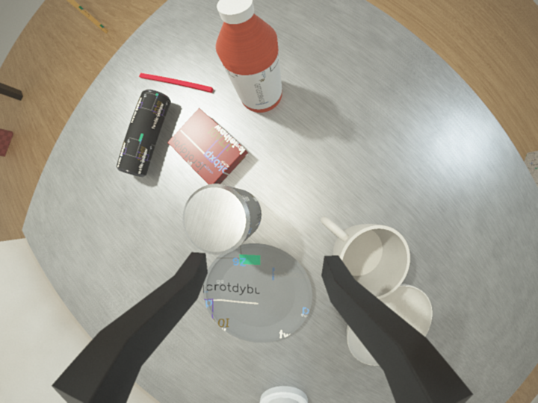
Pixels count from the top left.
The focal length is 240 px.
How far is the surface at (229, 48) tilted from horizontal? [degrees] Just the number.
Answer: 63
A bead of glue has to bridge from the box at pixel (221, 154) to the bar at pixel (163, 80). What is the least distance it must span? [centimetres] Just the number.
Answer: 3.6
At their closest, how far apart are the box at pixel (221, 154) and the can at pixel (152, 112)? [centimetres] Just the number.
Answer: 2.7
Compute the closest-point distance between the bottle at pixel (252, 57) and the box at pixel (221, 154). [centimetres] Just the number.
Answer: 4.8
